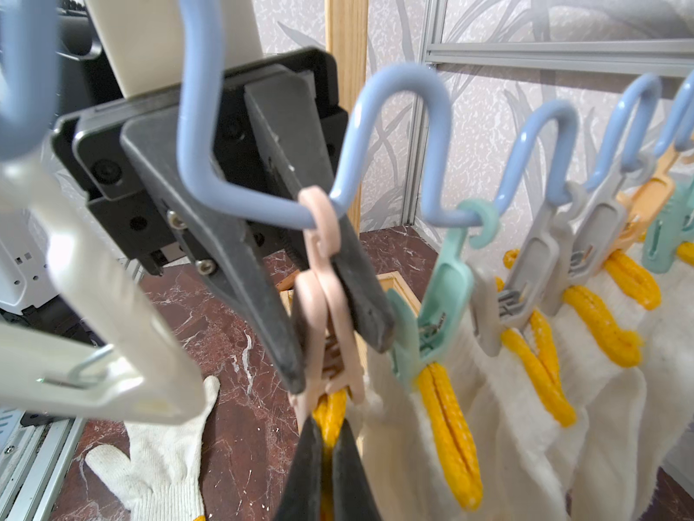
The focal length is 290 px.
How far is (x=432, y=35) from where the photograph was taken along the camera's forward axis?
0.664 metres

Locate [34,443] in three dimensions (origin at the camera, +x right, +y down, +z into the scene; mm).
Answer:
(-424, 231, 359)

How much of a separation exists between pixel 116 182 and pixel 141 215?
0.017 m

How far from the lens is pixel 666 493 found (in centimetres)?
36.1

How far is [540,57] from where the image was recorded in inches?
17.51

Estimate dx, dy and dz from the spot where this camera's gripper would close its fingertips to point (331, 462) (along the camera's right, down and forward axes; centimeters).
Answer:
(0.3, -0.2, -1.8)

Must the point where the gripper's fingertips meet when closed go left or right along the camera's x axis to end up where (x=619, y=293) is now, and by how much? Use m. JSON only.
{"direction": "right", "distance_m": 0.127}

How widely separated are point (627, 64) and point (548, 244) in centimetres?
38.9

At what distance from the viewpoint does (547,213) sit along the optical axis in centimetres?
11.0

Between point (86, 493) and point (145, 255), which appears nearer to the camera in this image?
point (145, 255)

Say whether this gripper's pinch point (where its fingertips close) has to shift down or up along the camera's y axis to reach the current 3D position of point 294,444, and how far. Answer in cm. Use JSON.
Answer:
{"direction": "down", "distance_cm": 17.4}

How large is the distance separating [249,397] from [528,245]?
0.426 meters

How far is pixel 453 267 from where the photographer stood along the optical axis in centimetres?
8.8

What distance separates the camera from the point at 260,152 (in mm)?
105

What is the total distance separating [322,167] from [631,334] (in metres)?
0.144

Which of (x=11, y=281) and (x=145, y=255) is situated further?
(x=11, y=281)

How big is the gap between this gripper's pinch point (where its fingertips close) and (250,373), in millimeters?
410

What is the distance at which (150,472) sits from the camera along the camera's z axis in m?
0.335

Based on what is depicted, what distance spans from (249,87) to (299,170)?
35 mm

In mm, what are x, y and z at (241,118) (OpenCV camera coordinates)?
(-36, -45, 97)

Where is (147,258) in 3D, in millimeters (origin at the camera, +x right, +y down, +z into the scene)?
(-84, -1, 116)

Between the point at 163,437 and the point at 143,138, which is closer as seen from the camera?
the point at 143,138

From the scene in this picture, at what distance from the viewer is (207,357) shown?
47.8cm

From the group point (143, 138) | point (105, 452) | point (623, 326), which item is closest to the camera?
point (143, 138)

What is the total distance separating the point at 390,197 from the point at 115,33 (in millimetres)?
798

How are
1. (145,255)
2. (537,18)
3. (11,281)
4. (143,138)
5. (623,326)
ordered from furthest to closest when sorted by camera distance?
(537,18), (11,281), (623,326), (145,255), (143,138)

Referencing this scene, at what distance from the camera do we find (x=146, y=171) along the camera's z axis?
7.7cm
